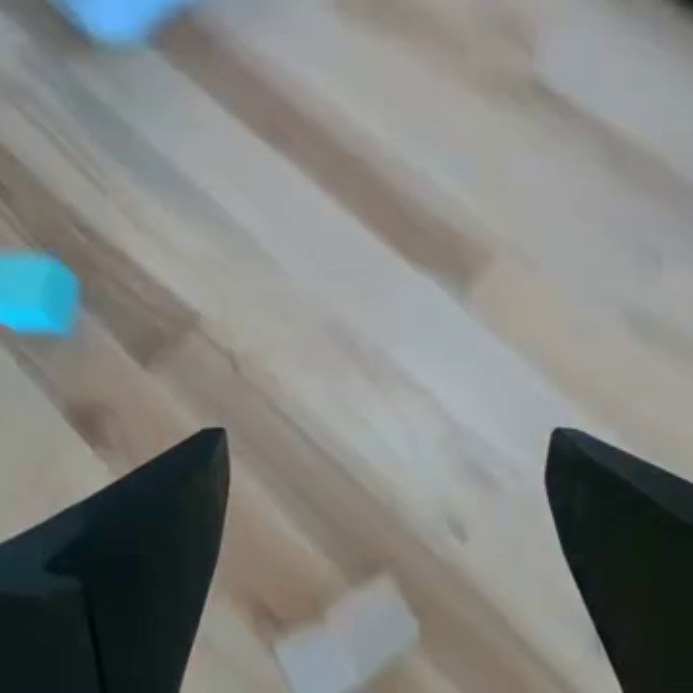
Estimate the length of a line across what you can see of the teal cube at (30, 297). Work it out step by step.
True size ≈ 4.1 cm
Opposite edges: (26, 334), (35, 252)
Size in the image = √((35 - 26)² + (334 - 252)²) = 82 px
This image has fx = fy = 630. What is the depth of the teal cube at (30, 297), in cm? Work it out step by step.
Depth = focal length × true size / size in the image = 630 × 4.1 / 82 = 31.5 cm
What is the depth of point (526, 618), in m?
0.265
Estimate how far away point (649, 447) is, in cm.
28.3
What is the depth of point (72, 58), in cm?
37.5
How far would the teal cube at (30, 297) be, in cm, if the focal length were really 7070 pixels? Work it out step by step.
Depth = focal length × true size / size in the image = 7070 × 4.1 / 82 = 353.5 cm
